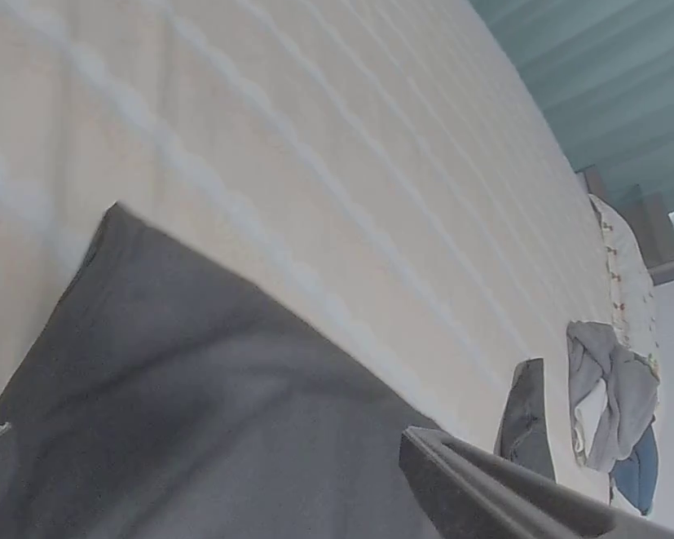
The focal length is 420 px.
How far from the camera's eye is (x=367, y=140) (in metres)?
0.343

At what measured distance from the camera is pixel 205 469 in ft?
0.545

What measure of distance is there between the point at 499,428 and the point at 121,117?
42.2cm

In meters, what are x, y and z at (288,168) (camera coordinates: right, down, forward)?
(-0.029, -0.063, 0.259)

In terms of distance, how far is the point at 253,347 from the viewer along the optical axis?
19.6 cm

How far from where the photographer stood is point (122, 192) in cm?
16.9

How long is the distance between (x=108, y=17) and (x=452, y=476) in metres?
0.248

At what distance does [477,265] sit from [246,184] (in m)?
0.296

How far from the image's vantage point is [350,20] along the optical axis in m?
0.395

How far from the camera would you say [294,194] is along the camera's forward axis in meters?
0.258

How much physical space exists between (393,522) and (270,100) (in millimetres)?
283

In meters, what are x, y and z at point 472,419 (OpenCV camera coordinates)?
(0.121, 0.128, 0.370)

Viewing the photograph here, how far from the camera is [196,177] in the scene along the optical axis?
0.667 ft

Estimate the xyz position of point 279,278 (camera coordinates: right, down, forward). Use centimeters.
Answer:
(-3.1, 0.5, 23.1)

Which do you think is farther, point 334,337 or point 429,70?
point 429,70

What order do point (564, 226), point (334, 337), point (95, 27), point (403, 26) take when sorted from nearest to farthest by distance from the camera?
point (95, 27) < point (334, 337) < point (403, 26) < point (564, 226)

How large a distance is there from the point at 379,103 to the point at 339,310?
0.214 metres

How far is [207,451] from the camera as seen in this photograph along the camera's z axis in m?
0.169

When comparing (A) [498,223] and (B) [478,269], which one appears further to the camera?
(A) [498,223]

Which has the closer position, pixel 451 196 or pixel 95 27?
pixel 95 27

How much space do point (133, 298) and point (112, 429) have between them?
5.1 cm

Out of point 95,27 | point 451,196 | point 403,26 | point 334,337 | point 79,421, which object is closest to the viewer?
point 79,421

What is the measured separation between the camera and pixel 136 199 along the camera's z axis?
6.85 inches
